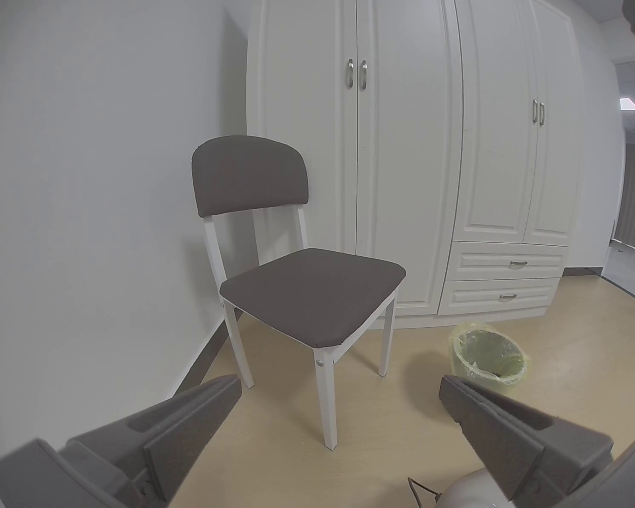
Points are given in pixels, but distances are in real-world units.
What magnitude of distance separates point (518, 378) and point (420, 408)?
325 mm

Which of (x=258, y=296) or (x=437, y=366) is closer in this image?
(x=258, y=296)

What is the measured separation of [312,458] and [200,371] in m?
0.52

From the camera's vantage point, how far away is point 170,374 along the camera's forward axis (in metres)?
0.58

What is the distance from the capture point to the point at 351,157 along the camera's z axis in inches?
29.47

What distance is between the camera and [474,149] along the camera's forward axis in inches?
26.84

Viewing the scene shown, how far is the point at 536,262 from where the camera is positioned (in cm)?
78.6

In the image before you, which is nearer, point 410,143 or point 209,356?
point 410,143

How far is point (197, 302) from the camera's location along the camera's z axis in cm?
79.1

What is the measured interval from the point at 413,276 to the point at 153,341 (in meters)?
0.97

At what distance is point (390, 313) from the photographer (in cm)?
63.8

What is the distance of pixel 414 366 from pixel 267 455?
1.998ft

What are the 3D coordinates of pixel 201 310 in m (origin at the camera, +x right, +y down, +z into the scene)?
(-0.461, 0.213, 0.806)

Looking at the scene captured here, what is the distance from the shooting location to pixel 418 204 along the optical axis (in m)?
0.78

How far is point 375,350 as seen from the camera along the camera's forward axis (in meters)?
0.86

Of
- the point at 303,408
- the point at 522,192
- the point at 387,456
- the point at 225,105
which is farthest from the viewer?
the point at 225,105

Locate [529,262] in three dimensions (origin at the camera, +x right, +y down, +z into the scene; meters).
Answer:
(1.030, 0.022, 0.792)

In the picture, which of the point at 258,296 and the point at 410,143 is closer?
the point at 258,296

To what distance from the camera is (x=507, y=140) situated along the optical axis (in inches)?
25.41

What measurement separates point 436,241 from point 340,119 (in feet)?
1.94

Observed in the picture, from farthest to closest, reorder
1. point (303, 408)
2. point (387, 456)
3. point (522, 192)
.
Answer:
point (522, 192) > point (303, 408) > point (387, 456)

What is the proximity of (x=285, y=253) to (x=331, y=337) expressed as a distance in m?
0.58

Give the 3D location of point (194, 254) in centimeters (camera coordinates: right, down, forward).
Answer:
(-46.9, -0.2, 79.2)
